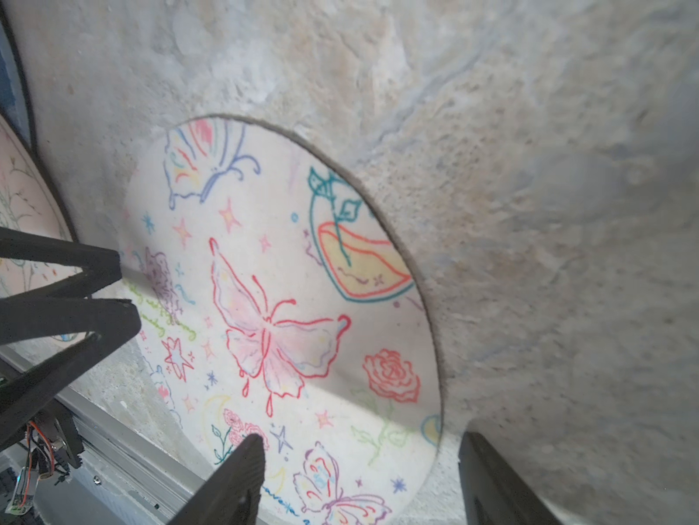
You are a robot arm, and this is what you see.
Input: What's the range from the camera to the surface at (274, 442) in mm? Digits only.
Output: 144
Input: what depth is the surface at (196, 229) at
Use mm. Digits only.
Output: 124
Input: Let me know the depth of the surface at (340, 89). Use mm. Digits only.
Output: 80
